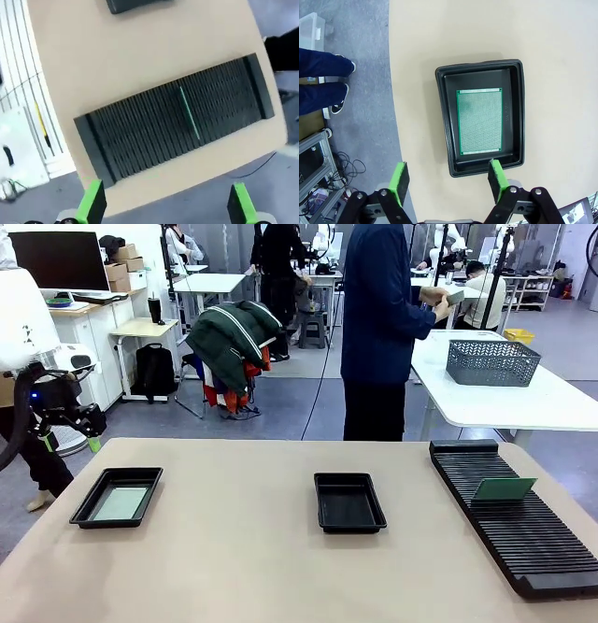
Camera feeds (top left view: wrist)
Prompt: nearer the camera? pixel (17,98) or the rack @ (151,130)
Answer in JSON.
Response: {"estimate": "rack @ (151,130)"}

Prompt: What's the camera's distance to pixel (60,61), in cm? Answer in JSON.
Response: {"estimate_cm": 53.0}

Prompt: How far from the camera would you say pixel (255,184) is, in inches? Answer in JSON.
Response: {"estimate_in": 62.8}

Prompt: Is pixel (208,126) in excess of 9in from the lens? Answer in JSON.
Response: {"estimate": true}

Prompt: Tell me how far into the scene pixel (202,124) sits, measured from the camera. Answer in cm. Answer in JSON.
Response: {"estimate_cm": 56.1}

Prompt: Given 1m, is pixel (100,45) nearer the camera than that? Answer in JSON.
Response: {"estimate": true}

